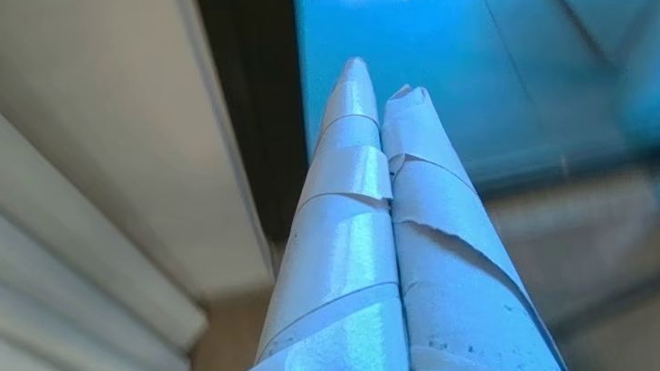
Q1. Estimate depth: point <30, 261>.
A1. Its depth is about 0.58 meters.

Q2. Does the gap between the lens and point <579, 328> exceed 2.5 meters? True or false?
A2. false

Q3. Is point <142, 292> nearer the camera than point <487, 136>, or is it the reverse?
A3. Pretty sure it's point <142, 292>.

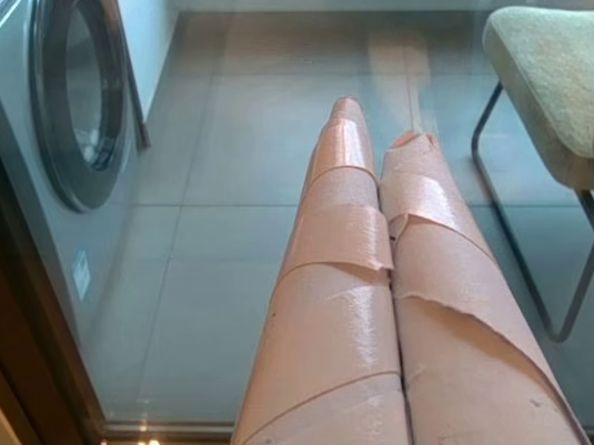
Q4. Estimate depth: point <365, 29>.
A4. Its depth is about 0.75 meters.

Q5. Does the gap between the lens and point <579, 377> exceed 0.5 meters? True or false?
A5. true

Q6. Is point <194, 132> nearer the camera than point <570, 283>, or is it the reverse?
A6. Pretty sure it's point <194, 132>.

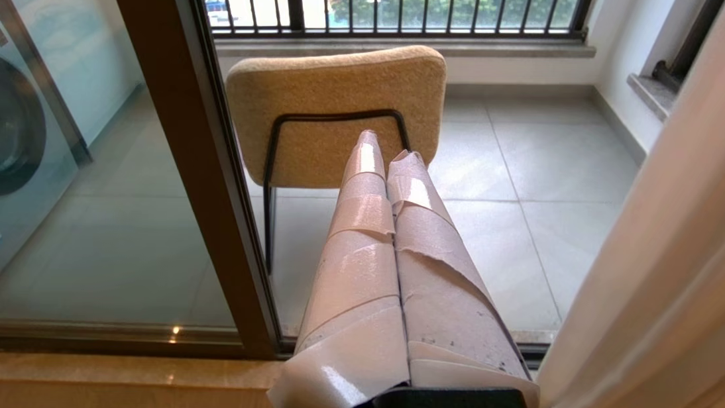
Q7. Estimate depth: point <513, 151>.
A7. Its depth is about 2.14 meters.

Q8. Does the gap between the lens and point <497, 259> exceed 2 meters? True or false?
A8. false

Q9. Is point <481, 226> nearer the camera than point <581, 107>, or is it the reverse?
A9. Pretty sure it's point <481, 226>.

